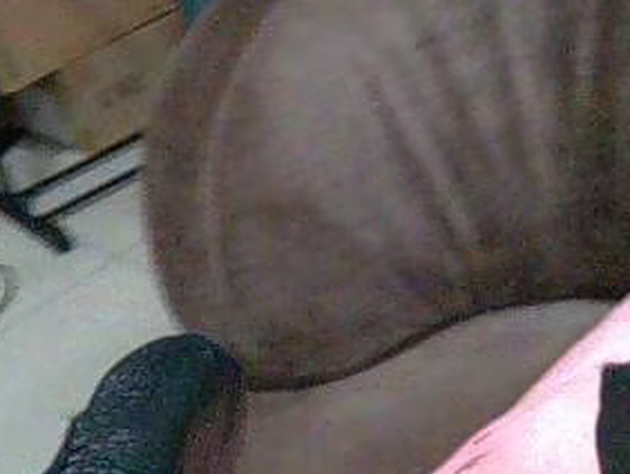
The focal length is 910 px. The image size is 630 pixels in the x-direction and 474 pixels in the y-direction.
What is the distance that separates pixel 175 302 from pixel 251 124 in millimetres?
143

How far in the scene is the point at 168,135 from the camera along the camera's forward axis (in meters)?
0.643

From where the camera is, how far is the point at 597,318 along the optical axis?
699 millimetres

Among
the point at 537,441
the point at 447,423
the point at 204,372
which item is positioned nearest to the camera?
the point at 204,372

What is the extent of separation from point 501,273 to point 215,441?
2.128ft

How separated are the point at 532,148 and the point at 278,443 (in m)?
0.285

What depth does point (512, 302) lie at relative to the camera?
2.394ft

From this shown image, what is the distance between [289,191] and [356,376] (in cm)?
15.8

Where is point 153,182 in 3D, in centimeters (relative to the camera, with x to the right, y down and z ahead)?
(-11.2, -3.7, 64.7)

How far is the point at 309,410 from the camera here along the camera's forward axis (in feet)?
2.172

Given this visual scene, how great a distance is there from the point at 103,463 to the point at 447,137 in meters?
0.615

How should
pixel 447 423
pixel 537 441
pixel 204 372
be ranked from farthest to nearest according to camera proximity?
pixel 447 423
pixel 537 441
pixel 204 372

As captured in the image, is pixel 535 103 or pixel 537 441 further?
pixel 535 103

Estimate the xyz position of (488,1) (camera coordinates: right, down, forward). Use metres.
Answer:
(0.124, -0.166, 0.656)

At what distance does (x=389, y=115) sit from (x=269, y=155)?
0.093 meters

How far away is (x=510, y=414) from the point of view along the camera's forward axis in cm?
45.9

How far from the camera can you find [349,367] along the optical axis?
2.270 feet

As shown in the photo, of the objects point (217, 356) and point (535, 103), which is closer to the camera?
point (217, 356)

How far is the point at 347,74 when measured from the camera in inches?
25.31

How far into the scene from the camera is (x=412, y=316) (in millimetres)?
708

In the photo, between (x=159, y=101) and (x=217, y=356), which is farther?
(x=159, y=101)

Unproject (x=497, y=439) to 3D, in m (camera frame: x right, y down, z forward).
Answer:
(0.090, 0.100, 0.437)

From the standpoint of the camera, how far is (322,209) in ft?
2.113
